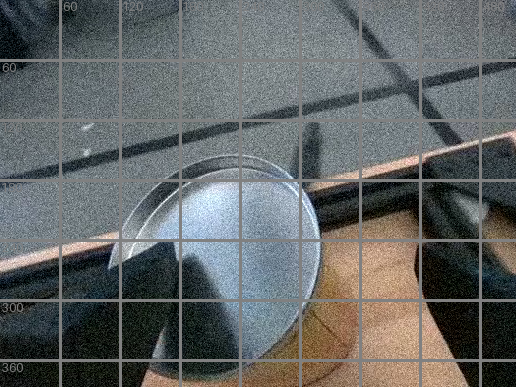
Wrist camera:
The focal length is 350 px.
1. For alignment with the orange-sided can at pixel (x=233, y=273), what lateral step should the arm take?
left 0.8 inches
